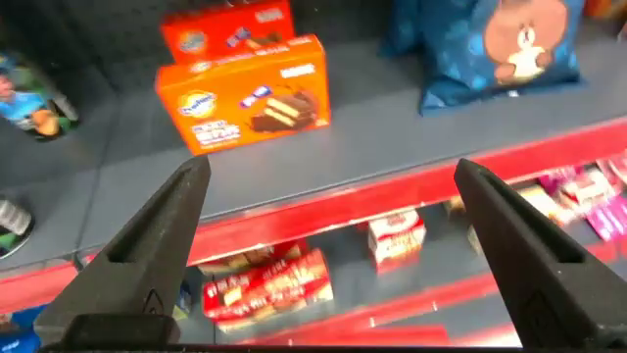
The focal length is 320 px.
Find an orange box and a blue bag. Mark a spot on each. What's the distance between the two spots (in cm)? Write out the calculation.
Orange box: at (247, 98), depth ≈ 38.4 cm
Blue bag: at (500, 42), depth ≈ 36.4 cm
Gap in the image plane ≈ 29.8 cm
Depth gap = 38.4 − 36.4 = 2.0 cm
Straight-line distance = √(gap in the image plane² + depth gap²) = √(29.8² + 2.0²) = 29.9 cm
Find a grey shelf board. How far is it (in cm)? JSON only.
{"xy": [379, 141], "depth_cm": 40.0}
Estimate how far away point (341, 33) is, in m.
0.56
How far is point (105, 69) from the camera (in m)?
0.49
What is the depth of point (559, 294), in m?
0.07
